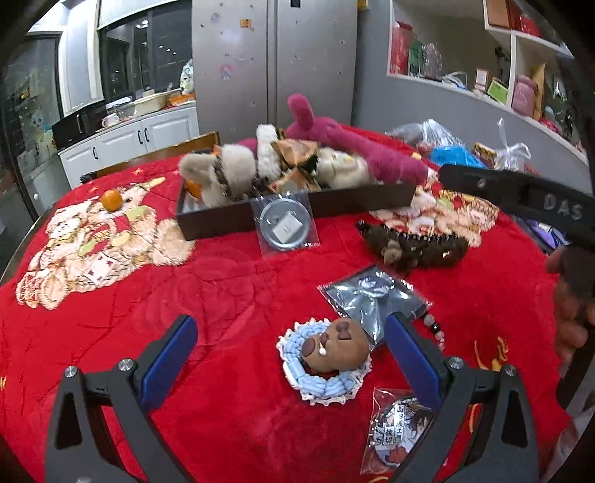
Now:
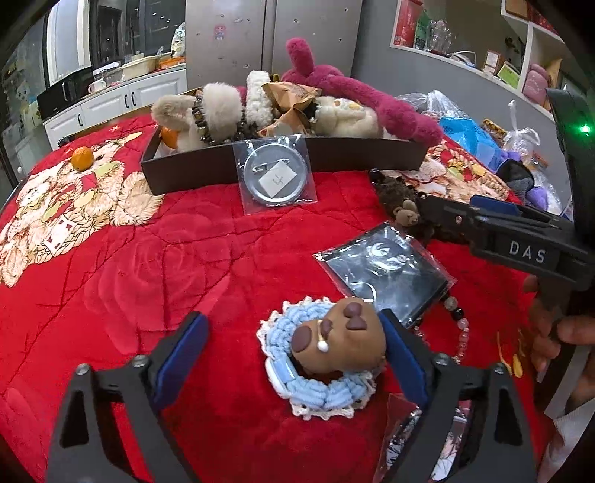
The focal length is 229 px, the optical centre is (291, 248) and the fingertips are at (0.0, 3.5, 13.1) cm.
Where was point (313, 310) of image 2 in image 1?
[317, 328]
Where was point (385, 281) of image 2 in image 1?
[371, 305]
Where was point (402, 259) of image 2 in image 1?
[385, 289]
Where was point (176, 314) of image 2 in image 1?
[213, 333]
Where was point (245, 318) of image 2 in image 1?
[267, 335]
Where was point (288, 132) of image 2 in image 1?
[294, 188]
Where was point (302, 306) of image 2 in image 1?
[308, 325]
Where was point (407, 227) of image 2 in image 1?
[393, 263]
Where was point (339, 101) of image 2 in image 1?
[335, 155]
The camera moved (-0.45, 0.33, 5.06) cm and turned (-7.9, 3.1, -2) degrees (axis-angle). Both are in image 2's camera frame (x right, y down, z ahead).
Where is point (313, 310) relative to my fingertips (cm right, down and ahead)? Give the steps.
Same point in image 1: (317, 328)
Lens distortion: too large to triangulate
Estimated depth ≈ 11.6 cm
Right of the camera = (x - centre x) * depth / focal length = (313 - 291) * 11.6 / 229 = 1.1 cm
Down from the camera = (y - centre y) * depth / focal length = (310 - 248) * 11.6 / 229 = 3.1 cm
From the fingertips = (right, down, depth) - fingertips = (1.1, 3.1, 11.6) - (0.0, 3.5, 13.1) = (1.1, -0.4, -1.5) cm
Between the fingers? yes
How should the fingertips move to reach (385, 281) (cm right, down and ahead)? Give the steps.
Same point in image 1: (371, 305)
Lens distortion: small
Corrected for the turn = (371, 305) rotated by (7.9, -3.1, 2) degrees = (354, 274)
Parallax in x = 354 - 385 = -31 px
Pixels from centre = 354 - 291 = 63 px
Depth = (focal length * move right - pixels from centre * move ahead) / parallax = (229 * (-0.45) - 63 * 5.06) / (-31) = (-103.05 - 318.78) / (-31) = -421.83 / (-31) = 13.6 cm
Right of the camera ≈ 5.9 cm
Down from the camera ≈ 2.1 cm
From the fingertips = (right, down, depth) - fingertips = (5.9, 2.1, 13.6) - (0.0, 3.5, 13.1) = (5.9, -1.4, 0.5) cm
Between the fingers? no
